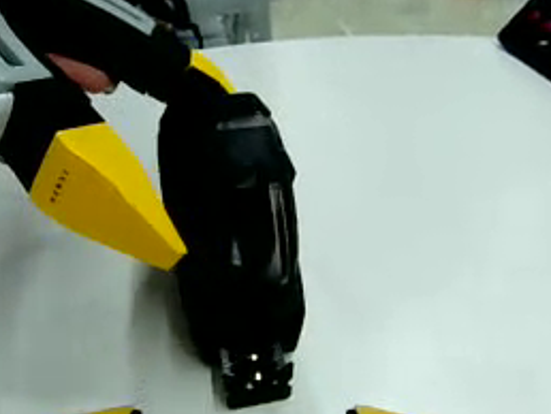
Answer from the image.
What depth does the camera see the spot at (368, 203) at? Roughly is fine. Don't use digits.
Twenty-five centimetres
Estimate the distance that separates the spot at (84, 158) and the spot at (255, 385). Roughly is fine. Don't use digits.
Ten centimetres
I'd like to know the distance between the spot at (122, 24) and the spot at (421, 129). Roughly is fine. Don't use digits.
Twenty-two centimetres
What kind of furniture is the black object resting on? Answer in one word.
Table
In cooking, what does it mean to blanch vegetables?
Boil briefly, then cool quickly
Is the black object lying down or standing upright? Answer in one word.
Lying
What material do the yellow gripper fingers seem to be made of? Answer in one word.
Plastic
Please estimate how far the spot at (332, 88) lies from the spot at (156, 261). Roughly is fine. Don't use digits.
Twenty-eight centimetres
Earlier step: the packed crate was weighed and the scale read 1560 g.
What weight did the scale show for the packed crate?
1560 g
